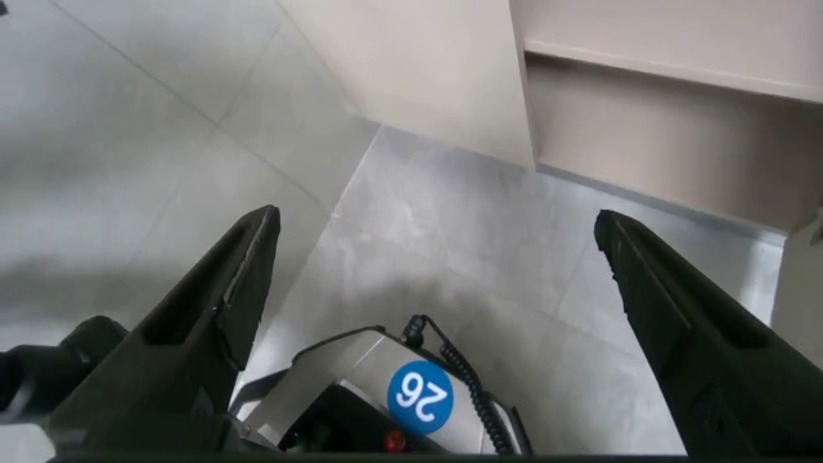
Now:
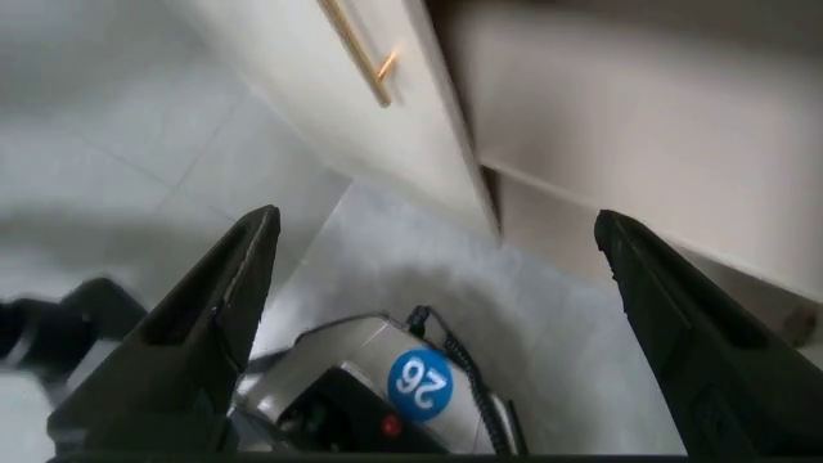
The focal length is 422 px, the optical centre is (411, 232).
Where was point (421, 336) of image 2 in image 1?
[418, 347]
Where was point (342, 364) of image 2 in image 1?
[341, 381]
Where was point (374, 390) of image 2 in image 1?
[375, 406]
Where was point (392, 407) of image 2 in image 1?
[394, 422]
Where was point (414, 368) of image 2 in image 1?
[413, 380]
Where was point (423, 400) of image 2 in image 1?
[425, 413]
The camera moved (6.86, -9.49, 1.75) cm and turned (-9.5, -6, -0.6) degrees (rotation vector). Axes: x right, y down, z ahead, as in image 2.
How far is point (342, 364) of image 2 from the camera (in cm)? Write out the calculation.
Same point in image 1: (341, 381)
Lens distortion: small
Without the rotation = (341, 381) rotated by (9.5, 6, 0.6) degrees = (387, 304)
Disparity in y = 304 − 364 = -60 px
Pixels from centre = 304 − 232 = 72 px
Depth = (focal length × move down − pixels from centre × move ahead) ÷ disparity = (422 × (-9.49) − 72 × 1.75) ÷ (-60) = (-4004.78 − 126) ÷ (-60) = -4130.78 ÷ (-60) = 68.8 cm
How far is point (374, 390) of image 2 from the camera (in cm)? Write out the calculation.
Same point in image 1: (375, 406)
Lens distortion: small
Without the rotation = (375, 406) rotated by (9.5, 6, 0.6) degrees = (419, 328)
Disparity in y = 328 − 390 = -62 px
Pixels from centre = 328 − 232 = 96 px
Depth = (focal length × move down − pixels from centre × move ahead) ÷ disparity = (422 × (-9.49) − 96 × 1.75) ÷ (-62) = (-4004.78 − 168) ÷ (-62) = -4172.78 ÷ (-62) = 67.3 cm
